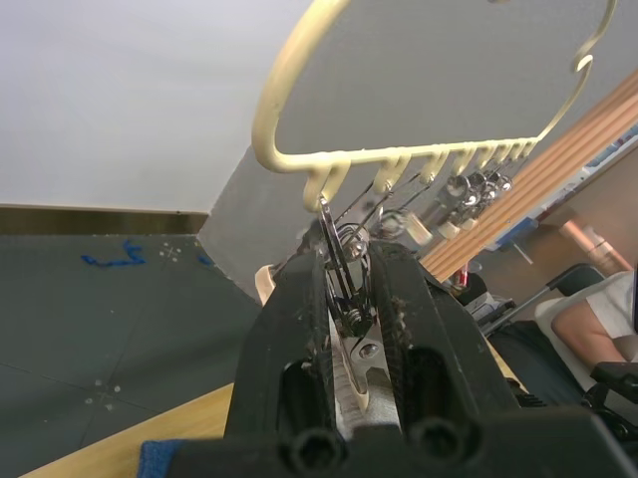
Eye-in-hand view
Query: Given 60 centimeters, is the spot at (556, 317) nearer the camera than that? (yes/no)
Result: No
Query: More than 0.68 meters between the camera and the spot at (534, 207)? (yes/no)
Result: No
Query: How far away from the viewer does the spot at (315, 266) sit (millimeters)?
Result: About 91 millimeters
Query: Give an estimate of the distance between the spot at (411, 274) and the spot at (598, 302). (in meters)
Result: About 1.157 meters
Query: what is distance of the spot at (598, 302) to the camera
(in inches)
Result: About 39.0 inches
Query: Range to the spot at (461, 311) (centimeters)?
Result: About 7.2 centimeters
